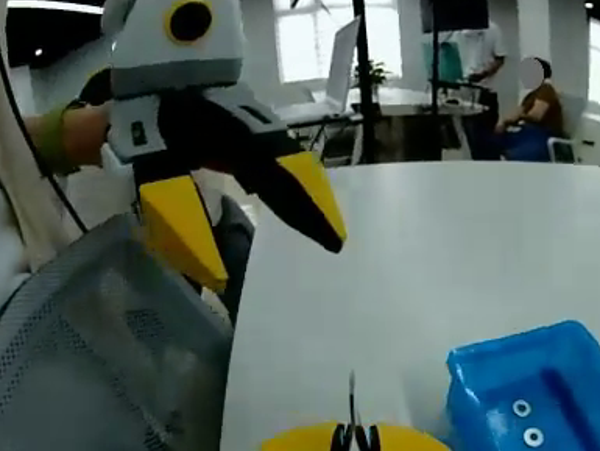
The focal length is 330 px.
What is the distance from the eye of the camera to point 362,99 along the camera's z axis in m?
0.853

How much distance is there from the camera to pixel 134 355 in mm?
230

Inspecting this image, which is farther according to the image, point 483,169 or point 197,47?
point 483,169

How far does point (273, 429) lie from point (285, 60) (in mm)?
4282

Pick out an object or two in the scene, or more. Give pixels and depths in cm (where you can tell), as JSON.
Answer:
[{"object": "mesh chair", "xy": [55, 397]}, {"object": "container", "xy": [599, 397], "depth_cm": 13.3}, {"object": "tweezers", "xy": [352, 428]}]

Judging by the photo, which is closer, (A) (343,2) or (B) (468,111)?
(B) (468,111)

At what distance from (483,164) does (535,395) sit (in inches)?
25.05

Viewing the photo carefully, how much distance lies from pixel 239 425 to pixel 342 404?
80 millimetres

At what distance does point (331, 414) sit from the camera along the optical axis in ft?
0.688

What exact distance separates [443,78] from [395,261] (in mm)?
1640

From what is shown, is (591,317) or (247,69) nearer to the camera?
(591,317)

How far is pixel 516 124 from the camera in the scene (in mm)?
1840

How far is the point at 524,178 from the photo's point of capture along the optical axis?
595 mm

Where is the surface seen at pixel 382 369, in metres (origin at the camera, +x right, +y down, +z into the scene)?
(0.064, 0.115, 0.240)

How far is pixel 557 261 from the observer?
32.4cm

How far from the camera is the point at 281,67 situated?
3885 mm

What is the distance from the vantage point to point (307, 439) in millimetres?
80

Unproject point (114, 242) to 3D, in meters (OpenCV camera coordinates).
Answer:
(-0.155, 0.010, 0.243)
